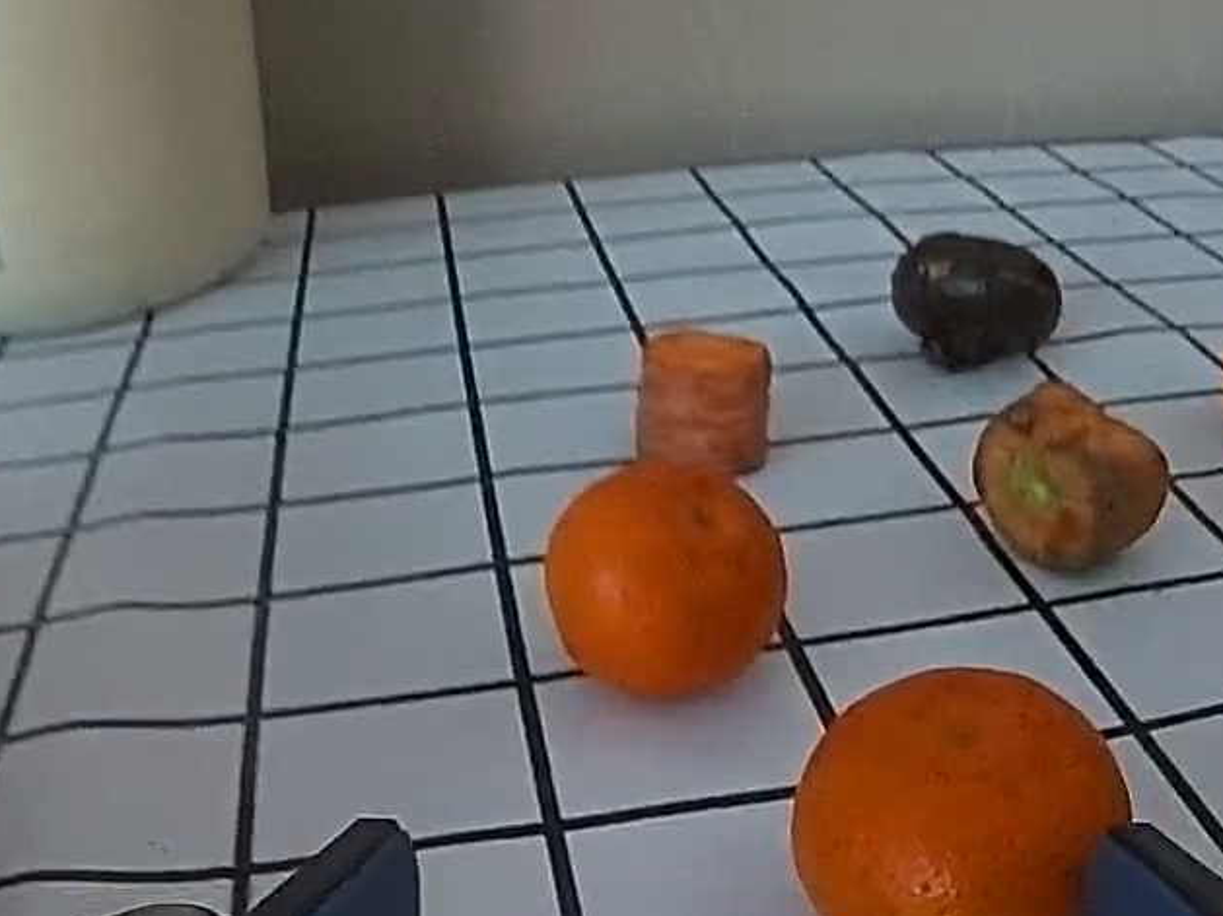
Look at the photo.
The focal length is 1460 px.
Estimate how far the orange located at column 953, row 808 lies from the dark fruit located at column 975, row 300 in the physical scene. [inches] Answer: approx. 8.1 inches
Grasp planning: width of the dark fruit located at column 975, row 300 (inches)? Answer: approx. 1.7 inches
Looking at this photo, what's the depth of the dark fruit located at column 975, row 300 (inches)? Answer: approx. 13.9 inches
